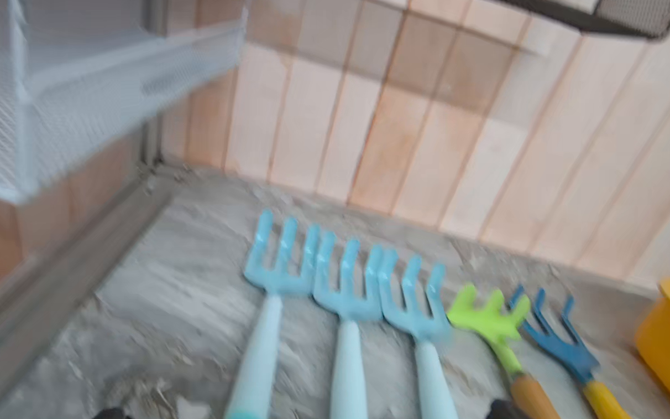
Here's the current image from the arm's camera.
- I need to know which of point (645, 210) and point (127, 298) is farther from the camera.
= point (645, 210)
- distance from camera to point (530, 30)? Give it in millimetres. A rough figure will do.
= 436
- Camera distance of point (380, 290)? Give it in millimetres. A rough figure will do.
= 358
